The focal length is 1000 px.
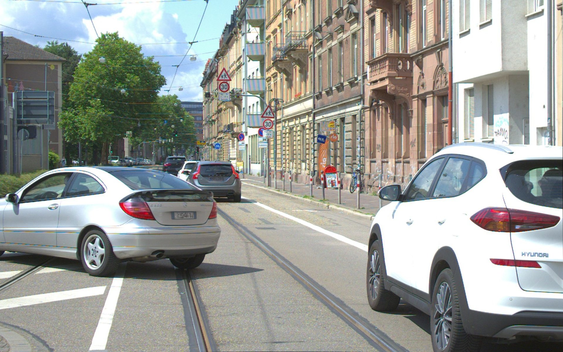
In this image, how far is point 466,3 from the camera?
86.7 feet

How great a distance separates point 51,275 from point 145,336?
4517 millimetres

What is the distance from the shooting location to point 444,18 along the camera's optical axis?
30879mm

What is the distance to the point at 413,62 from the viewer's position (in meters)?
33.6

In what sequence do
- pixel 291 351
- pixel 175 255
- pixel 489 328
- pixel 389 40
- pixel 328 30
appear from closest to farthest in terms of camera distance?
pixel 489 328 < pixel 291 351 < pixel 175 255 < pixel 389 40 < pixel 328 30

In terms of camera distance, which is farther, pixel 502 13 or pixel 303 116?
pixel 303 116

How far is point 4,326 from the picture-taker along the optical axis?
9.08 metres

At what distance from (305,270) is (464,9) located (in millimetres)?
14620

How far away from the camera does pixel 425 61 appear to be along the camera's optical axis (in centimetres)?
3221

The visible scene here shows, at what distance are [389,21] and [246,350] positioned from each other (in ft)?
103

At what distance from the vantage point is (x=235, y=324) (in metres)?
9.33

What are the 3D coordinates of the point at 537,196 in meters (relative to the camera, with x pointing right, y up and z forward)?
(1.64, -0.15, 6.39)

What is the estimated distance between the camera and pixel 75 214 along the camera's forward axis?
43.3 feet

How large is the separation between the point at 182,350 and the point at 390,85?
2726 centimetres

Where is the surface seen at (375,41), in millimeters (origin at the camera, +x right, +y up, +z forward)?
(3886, 5286, 40863)

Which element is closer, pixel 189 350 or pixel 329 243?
pixel 189 350

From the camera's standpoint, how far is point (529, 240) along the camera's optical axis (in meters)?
6.32

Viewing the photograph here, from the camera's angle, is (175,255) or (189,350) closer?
(189,350)

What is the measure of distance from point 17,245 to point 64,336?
239 inches

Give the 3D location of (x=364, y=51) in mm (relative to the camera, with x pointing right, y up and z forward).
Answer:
(3700, 5262, 43934)

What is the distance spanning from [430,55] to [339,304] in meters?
22.9

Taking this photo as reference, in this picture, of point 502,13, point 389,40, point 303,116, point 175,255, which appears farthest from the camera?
point 303,116

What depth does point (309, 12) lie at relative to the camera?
59.1 metres
